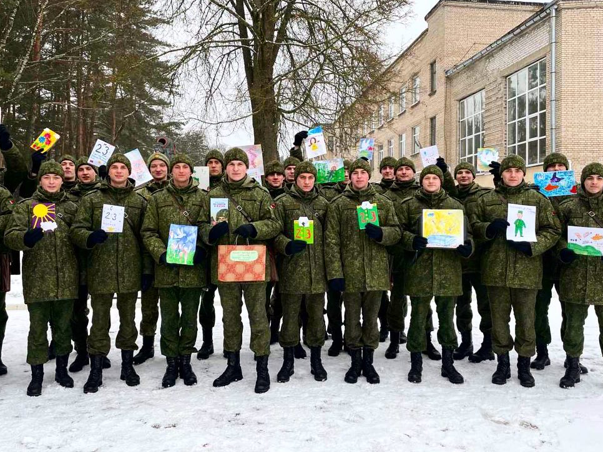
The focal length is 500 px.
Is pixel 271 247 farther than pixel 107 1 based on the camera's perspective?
No

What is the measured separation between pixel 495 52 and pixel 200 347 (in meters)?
19.2

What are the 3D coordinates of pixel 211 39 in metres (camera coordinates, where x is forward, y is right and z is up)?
(11.05, -2.03, 4.18)

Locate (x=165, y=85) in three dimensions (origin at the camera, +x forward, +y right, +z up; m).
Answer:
(11.16, -3.09, 3.21)

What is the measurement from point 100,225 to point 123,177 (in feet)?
1.72

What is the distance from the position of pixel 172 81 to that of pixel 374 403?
355 inches

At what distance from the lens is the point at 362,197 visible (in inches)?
202

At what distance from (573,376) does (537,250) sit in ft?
4.24

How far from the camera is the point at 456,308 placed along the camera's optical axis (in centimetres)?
606

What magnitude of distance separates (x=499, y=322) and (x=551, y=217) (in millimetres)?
1144

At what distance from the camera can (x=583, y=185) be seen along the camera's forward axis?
4.95 metres

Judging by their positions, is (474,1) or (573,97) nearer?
(573,97)

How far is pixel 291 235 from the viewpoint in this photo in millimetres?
5092

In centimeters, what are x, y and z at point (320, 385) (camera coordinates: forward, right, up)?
(492, 18, -156)

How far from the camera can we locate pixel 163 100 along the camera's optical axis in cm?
1386

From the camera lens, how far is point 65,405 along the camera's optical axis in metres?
4.31

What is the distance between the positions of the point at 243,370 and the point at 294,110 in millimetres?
6700

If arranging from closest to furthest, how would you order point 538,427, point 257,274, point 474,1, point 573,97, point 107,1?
point 538,427 < point 257,274 < point 107,1 < point 573,97 < point 474,1

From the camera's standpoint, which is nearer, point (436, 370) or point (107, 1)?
point (436, 370)

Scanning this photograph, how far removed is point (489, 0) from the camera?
80.1ft

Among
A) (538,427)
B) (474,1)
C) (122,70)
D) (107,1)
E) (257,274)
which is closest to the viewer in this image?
(538,427)

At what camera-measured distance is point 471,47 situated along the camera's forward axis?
24.6 m

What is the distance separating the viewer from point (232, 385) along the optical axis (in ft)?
16.0
